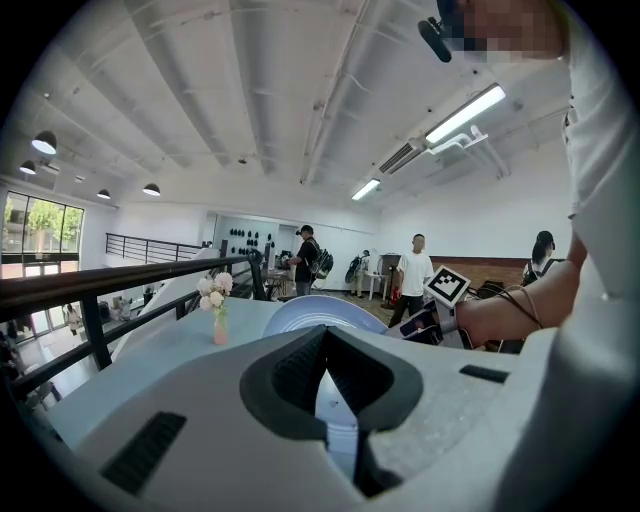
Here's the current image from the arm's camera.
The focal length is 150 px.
Q: The spot at x=358, y=243 closer than 8 ft to the lens? Yes or no?
A: no
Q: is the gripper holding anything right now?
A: it doesn't look like it's gripping anything, though a round bluish dish sits right in front of and behind the jaws.
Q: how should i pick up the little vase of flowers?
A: grip it gently around the vase and keep it upright so the flowers don't get crushed or tip it over.
Q: which one is more distant the spot at x=251, y=123 or the plate @ x=320, y=311
A: the spot at x=251, y=123
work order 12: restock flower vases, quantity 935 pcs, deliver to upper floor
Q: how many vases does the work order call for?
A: it calls for 935 pcs.
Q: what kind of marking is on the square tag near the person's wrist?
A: it has a black and white blocky pattern, like a fiducial marker.
Q: What's the 3D distance the spot at x=358, y=243 to the plate @ x=320, y=311?
A: 16.4 ft
